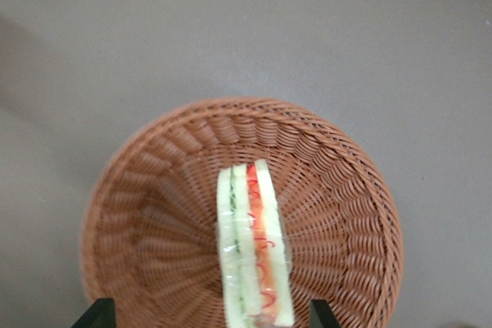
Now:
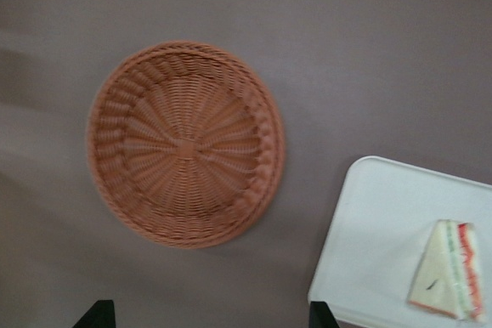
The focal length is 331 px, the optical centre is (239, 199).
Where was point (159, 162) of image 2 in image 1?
[188, 255]
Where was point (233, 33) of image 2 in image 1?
[353, 110]
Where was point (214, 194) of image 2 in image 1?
hidden
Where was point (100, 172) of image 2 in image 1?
[96, 253]
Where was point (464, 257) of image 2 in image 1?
out of view
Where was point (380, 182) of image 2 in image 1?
out of view
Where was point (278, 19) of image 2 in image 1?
[421, 113]
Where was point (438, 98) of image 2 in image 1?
out of view
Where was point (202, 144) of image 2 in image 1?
hidden
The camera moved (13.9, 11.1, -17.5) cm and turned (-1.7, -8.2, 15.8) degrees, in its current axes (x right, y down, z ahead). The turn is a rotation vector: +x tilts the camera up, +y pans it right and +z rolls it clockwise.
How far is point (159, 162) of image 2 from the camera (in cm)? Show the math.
Match in image 1: (188, 255)
Lens distortion: small
With the camera's turn undone = (188, 255) rotated by (1.7, 8.2, -15.8) degrees = (251, 250)
Disparity in x = 251 − 159 = 92 px
Pixels from centre = 251 − 239 = 12 px
Depth = (focal length × move right − pixels from centre × move ahead) / disparity = (331 × 13.9 − 12 × (-17.5)) / 92 = (4600.9 − (-210)) / 92 = 4810.9 / 92 = 52.3 cm
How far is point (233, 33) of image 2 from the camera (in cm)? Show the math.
Match in image 1: (353, 110)
Lens distortion: small
With the camera's turn undone = (353, 110) rotated by (1.7, 8.2, -15.8) degrees = (377, 58)
Disparity in x = 377 − 233 = 144 px
Pixels from centre = 377 − 239 = 138 px
Depth = (focal length × move right − pixels from centre × move ahead) / disparity = (331 × 13.9 − 138 × (-17.5)) / 144 = (4600.9 − (-2415)) / 144 = 7015.9 / 144 = 48.7 cm
